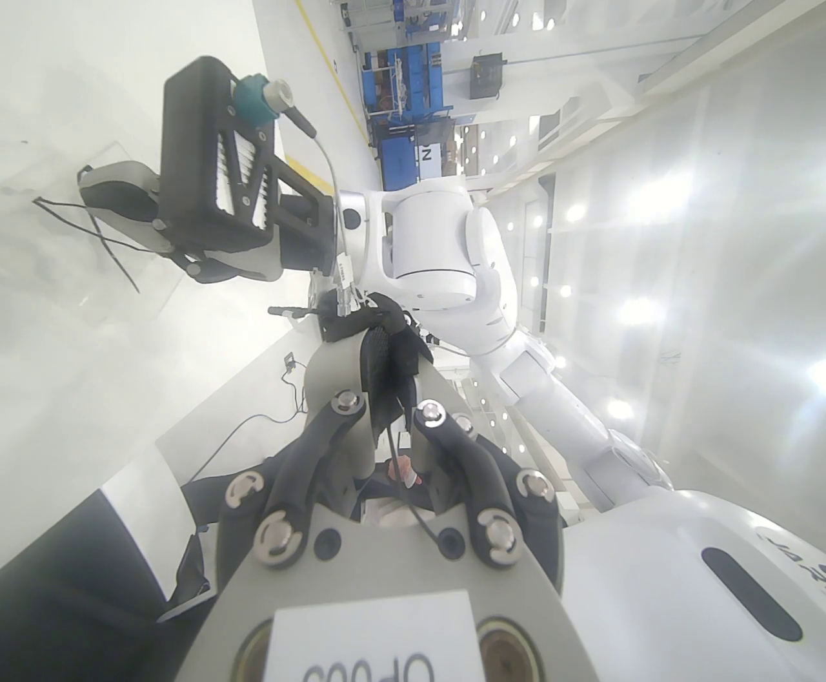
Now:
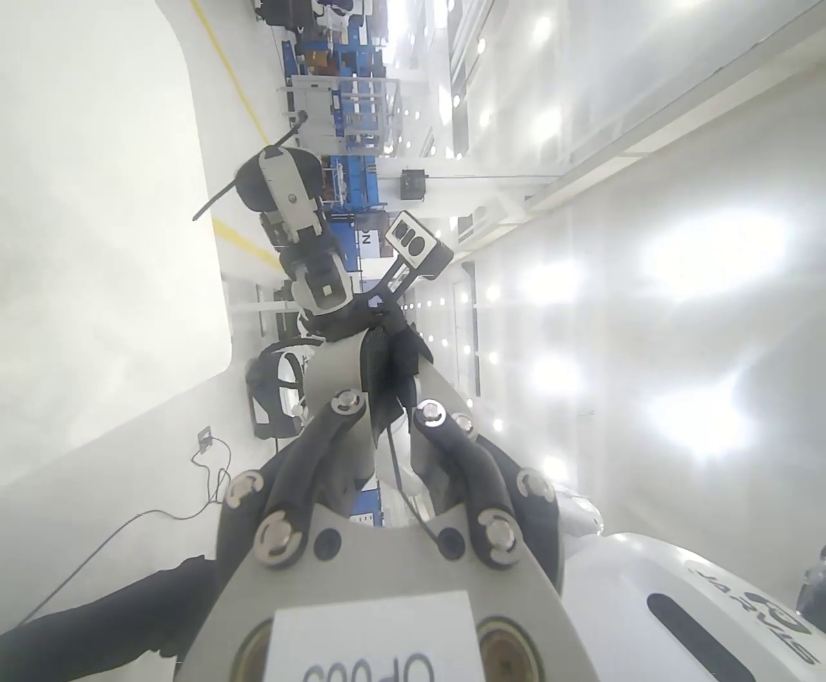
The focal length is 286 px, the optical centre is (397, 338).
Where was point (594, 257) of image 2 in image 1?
[727, 159]
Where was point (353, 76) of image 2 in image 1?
out of view
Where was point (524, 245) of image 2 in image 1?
[626, 147]
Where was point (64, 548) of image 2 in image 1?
[206, 436]
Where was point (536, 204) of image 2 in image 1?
[655, 86]
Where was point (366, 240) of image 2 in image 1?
[427, 156]
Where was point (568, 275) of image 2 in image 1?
[682, 187]
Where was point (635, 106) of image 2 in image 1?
out of view
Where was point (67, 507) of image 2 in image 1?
[203, 408]
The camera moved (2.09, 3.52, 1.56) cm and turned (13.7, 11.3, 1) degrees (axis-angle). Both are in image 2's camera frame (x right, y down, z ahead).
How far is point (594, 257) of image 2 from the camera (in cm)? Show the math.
In image 1: (727, 159)
Lens distortion: small
With the camera's turn undone = (727, 159) rotated by (-13.7, -11.3, -1) degrees = (594, 259)
Shift in y = 259 - 257 = 2 px, too small to triangulate
Depth by eye: about 448.3 cm
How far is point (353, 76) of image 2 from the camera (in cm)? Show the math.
In image 1: out of view, so can't triangulate
Depth by eye: about 476.5 cm
